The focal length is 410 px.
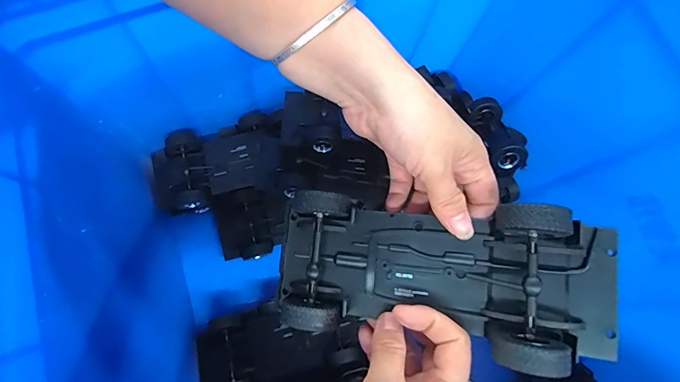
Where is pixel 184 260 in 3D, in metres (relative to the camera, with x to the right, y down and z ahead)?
(-0.209, 0.092, 0.539)

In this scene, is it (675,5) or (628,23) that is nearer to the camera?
(675,5)

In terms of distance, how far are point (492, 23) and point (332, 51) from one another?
0.304 meters

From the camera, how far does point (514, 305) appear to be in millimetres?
249

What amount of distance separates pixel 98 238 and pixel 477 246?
0.311 meters

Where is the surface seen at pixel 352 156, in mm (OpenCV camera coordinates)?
(13, -40, 475)

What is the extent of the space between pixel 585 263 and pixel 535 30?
0.880 ft

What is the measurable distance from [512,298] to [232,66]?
0.341m

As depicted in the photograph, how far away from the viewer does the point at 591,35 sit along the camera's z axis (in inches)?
14.69

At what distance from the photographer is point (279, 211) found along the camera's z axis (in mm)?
540

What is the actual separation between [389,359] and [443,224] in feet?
0.273

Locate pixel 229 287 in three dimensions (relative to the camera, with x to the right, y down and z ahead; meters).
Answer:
(-0.149, 0.128, 0.543)

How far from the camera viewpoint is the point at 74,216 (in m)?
0.317

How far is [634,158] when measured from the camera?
383mm

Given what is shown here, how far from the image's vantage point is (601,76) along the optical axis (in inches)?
14.90

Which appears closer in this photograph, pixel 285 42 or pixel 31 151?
pixel 285 42

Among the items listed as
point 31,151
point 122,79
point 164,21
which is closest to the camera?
point 31,151

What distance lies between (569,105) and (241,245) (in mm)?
402

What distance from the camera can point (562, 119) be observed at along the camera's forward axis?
43.2 cm

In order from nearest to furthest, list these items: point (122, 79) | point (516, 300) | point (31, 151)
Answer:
point (516, 300)
point (31, 151)
point (122, 79)

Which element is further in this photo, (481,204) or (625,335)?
(625,335)

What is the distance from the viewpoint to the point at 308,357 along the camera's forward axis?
475 mm

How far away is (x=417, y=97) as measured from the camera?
0.217 metres
